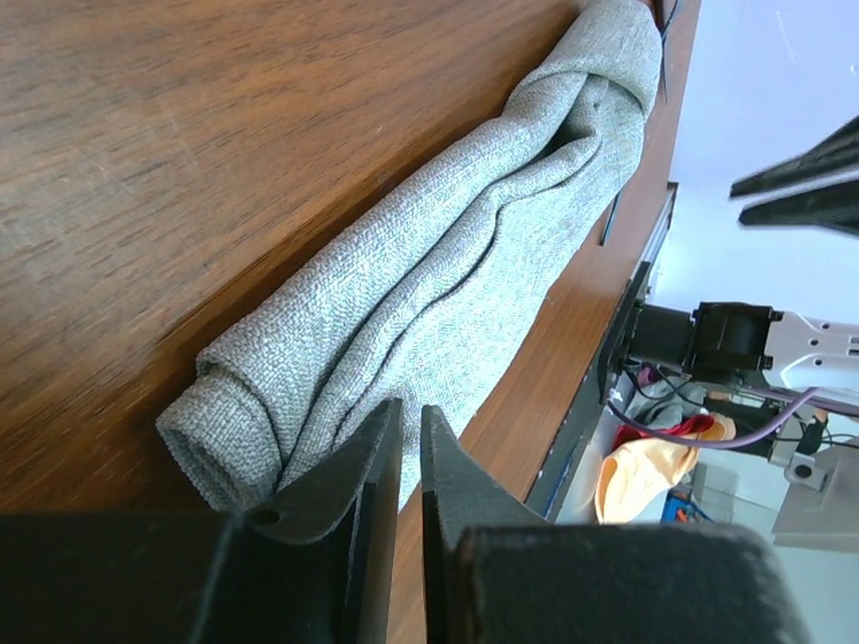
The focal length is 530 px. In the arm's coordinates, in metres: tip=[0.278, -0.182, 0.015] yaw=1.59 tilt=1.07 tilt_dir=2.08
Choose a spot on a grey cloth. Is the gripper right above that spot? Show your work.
Grey cloth: at (416, 307)
Spot straight below the gripper: (409, 412)
Error right in the picture ≈ -0.001 m
Error up in the picture ≈ 0.033 m
Picture right, in the arm's axes = (cos(yaw), sin(yaw)) = (cos(1.59), sin(1.59)) = (-0.019, 1.000)
Picture up, in the arm's axes = (-sin(yaw), cos(yaw)) = (-1.000, -0.019)
Move = error right * picture right + error up * picture up = -0.001 * (-0.019, 1.000) + 0.033 * (-1.000, -0.019) = (-0.033, -0.002) m
New position = tip + move = (0.278, -0.182) + (-0.033, -0.002) = (0.245, -0.184) m
Distance to move = sqrt((-0.033)^2 + (-0.002)^2) = 0.033 m
Lined up (within 0.02 m)? 0.033 >= 0.02, so no
